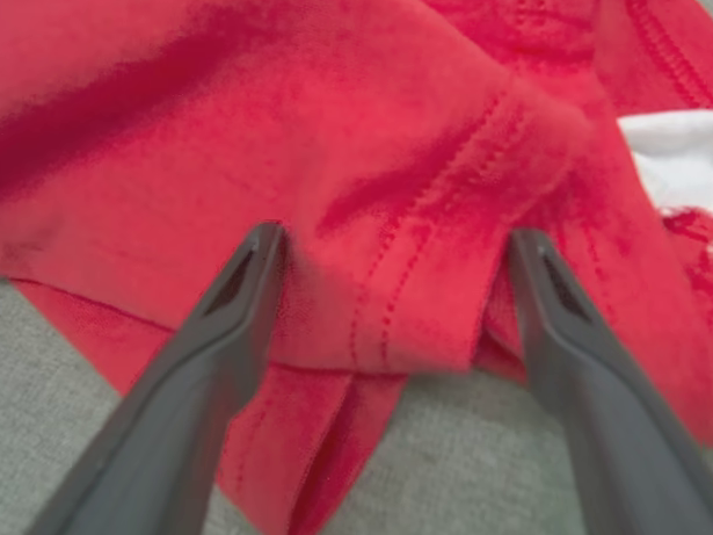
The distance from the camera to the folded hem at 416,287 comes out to 102 millimeters.
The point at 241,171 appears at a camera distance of 123 millimeters.
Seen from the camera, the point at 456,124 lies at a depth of 99 millimeters.
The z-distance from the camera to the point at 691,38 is 129 millimeters.
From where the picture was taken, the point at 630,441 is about 66 millimeters away.
